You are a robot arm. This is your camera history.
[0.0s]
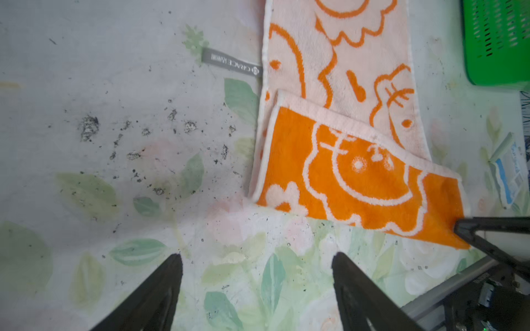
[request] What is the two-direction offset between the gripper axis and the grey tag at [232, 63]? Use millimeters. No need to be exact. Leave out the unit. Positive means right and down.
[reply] (-22, -84)
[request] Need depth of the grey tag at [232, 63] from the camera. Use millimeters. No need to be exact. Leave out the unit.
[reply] 177
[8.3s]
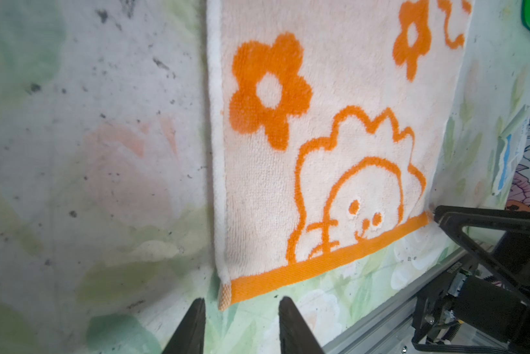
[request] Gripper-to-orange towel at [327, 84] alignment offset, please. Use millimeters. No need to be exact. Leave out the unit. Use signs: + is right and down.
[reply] (51, -81)
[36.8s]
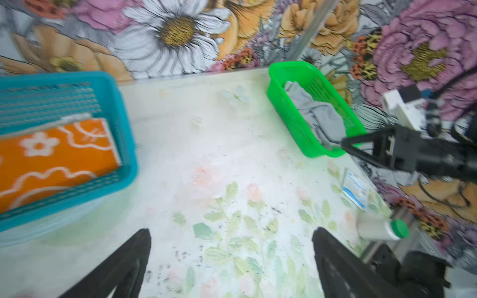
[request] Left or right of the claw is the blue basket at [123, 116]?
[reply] left
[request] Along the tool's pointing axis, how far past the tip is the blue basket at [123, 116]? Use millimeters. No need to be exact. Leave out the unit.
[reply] 264
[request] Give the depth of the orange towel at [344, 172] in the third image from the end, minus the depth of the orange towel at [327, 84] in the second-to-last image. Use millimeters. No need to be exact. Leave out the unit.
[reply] 83
